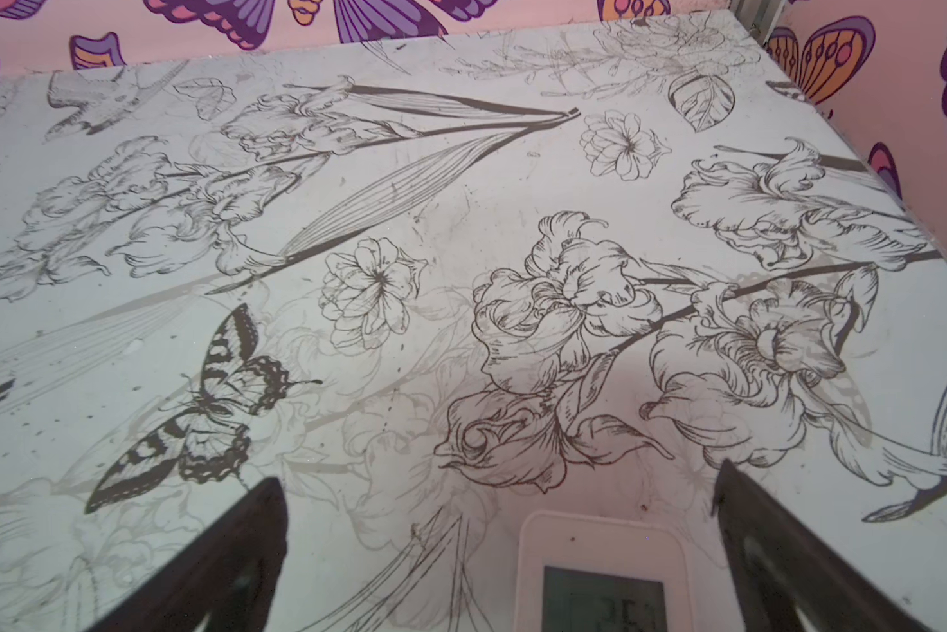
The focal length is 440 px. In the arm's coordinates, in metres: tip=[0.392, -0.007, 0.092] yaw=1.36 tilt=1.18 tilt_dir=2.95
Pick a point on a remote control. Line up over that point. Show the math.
Remote control: pixel (602, 579)
Going straight down, the gripper lands at: (505, 562)
Offset right in the image ≈ 0.031 m
Offset up in the image ≈ -0.007 m
Image right, in the arm's axes = (cos(yaw), sin(yaw)) = (cos(1.36), sin(1.36)) = (0.209, 0.978)
Image up, in the arm's axes = (-sin(yaw), cos(yaw)) = (-0.978, 0.209)
Move = offset right · image right + offset up · image up = 0.031 · (0.209, 0.978) + (-0.007) · (-0.978, 0.209) = (0.013, 0.029) m
New position = tip + move = (0.392, -0.007) + (0.013, 0.029) = (0.405, 0.022) m
Length of the move = √(0.013² + 0.029²) = 0.032 m
Already lined up (within 0.02 m)? 0.032 ≥ 0.02, so no
